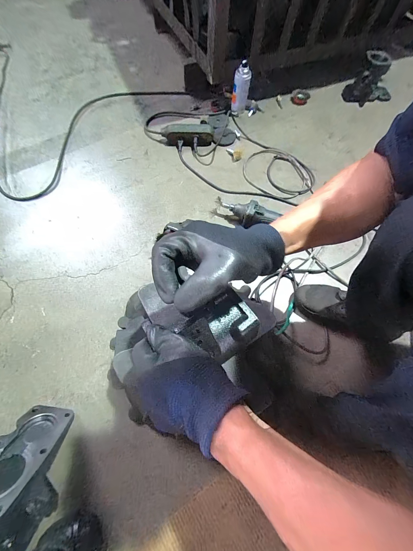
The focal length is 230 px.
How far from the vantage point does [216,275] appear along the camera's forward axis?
20.2cm

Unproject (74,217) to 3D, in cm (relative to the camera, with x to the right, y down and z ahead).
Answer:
(-41.1, -18.0, 70.0)

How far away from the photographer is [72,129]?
2.789 ft

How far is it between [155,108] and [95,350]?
93.2 centimetres

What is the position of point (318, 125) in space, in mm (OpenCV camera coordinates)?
(456, -607, 913)

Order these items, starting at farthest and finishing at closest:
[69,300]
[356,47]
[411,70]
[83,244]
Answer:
[411,70], [356,47], [83,244], [69,300]

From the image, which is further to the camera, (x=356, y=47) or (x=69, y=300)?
(x=356, y=47)

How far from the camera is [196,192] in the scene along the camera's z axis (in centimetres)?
75.0

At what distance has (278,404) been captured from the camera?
0.512 meters

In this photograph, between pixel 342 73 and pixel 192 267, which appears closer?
pixel 192 267

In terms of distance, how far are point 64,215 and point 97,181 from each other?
0.156m

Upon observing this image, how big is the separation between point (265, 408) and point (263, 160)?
80.4 cm

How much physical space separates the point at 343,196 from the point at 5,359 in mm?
752

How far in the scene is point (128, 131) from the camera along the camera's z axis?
2.830 feet

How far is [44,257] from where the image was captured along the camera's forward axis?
2.116ft

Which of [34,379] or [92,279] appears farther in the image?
[92,279]

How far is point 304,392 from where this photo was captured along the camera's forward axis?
516mm

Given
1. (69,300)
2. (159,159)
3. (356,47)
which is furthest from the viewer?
(356,47)

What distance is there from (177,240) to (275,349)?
0.480 metres

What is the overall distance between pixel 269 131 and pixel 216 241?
0.886 meters

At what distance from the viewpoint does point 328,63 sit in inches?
37.70

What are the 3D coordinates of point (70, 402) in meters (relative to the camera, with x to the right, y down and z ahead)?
(-0.301, 0.281, 0.499)

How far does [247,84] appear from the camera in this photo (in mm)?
850
